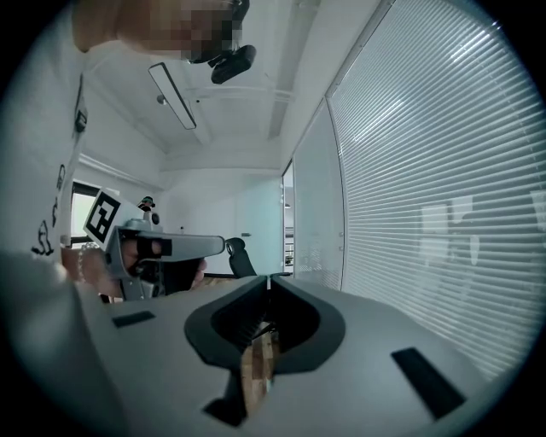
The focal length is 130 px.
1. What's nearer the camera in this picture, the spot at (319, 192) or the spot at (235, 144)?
the spot at (319, 192)
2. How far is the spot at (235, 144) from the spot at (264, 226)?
2.26 m
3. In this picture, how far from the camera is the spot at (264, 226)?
2.91 m
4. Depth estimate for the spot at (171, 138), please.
2.56 m
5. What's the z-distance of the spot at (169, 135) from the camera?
2.43 m
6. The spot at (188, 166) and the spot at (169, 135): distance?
1.03 m
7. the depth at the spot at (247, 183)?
2.97 m
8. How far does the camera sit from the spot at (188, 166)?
2.85 m
